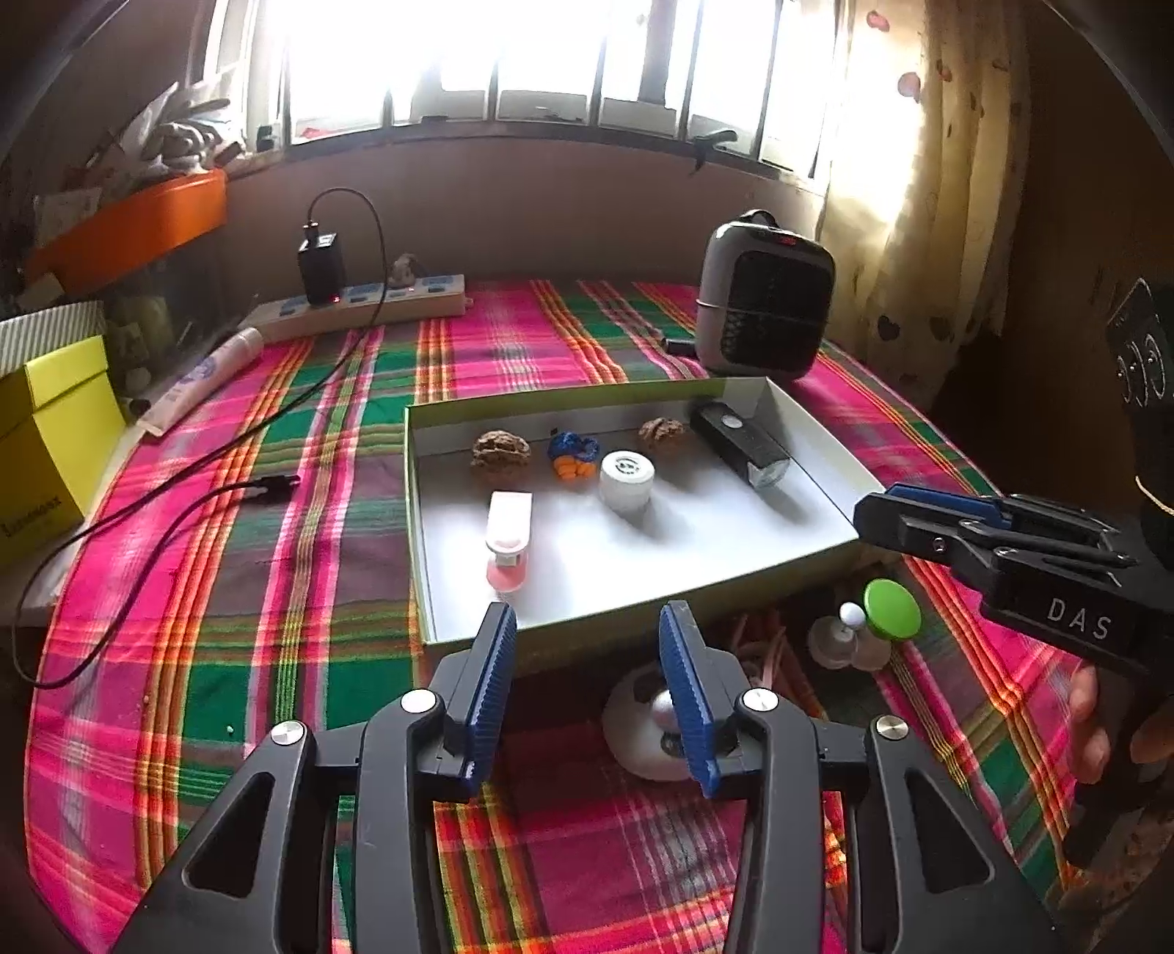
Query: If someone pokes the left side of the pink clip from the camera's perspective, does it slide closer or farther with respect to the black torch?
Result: Closer
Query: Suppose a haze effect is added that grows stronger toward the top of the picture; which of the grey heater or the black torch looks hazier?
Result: The grey heater
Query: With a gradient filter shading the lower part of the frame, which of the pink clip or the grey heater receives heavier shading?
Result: The pink clip
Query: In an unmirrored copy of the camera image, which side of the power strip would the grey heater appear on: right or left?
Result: Right
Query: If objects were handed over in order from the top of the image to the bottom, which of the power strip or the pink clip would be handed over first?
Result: The power strip
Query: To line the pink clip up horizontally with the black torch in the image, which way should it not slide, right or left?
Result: Left
